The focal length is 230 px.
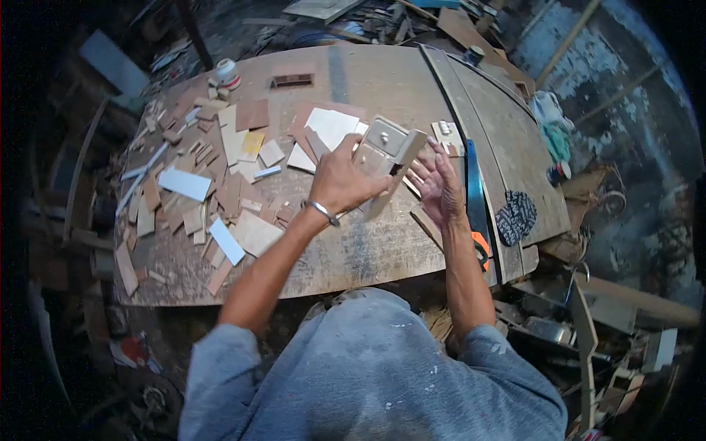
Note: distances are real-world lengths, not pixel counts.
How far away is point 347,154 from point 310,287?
50.0 centimetres

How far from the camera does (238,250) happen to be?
0.640 m

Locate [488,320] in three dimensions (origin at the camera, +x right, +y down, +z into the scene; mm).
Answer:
(227, 172, 349)

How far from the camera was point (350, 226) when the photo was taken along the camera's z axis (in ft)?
2.439

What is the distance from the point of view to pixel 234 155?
0.714 m

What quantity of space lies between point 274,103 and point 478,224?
38.58 inches

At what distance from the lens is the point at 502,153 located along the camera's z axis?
0.915 meters

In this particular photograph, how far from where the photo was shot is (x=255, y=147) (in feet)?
2.401

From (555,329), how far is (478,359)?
3.650 ft

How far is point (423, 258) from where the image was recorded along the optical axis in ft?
2.495

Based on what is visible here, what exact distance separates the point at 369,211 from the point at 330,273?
395 mm

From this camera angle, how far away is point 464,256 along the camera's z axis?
38.2 centimetres

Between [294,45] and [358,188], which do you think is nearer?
[358,188]

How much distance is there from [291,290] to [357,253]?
246mm

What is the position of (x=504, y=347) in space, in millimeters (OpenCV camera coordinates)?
(211, 182, 261)

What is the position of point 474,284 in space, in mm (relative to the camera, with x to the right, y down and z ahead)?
(197, 102, 369)

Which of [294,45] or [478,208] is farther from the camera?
[294,45]

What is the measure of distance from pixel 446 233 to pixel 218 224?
2.332ft

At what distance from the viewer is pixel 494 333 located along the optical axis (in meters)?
0.304

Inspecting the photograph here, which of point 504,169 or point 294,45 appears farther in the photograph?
point 294,45

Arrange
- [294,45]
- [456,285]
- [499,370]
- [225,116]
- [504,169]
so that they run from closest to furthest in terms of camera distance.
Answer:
1. [499,370]
2. [456,285]
3. [225,116]
4. [504,169]
5. [294,45]

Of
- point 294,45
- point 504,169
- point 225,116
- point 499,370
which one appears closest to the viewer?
point 499,370

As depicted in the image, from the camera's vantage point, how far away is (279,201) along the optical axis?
72.3 cm
